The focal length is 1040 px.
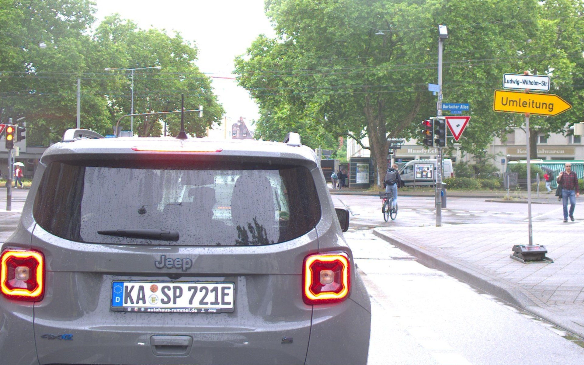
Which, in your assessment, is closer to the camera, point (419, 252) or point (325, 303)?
point (325, 303)

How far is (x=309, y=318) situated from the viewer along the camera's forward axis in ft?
14.7

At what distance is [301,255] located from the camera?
447 centimetres

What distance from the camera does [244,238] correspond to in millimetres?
4421

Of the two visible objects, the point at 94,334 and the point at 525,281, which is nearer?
the point at 94,334

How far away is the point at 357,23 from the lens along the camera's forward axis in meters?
70.6

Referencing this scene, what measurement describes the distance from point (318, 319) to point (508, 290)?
8.98 meters

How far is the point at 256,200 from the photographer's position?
4404mm

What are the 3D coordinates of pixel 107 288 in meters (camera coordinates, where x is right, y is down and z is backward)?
(-0.78, 0.46, -4.43)

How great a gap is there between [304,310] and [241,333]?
281 millimetres

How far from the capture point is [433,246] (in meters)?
20.5

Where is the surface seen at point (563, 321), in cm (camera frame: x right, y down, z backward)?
(285, 148, -1087)

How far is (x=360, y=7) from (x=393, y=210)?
1566 inches

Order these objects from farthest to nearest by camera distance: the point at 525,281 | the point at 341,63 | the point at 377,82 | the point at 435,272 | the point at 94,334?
the point at 377,82
the point at 341,63
the point at 435,272
the point at 525,281
the point at 94,334

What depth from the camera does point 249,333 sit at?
14.3ft

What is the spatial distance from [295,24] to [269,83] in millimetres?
4880

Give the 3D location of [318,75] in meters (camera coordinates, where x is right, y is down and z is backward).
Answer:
(1.99, -7.12, -72.08)

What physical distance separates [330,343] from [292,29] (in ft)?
237

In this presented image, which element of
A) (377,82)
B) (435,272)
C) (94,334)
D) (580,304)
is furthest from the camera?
(377,82)

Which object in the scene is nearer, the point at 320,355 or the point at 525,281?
the point at 320,355

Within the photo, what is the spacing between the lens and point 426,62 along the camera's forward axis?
7400 cm

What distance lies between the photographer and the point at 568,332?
10.2m

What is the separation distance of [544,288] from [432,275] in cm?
317
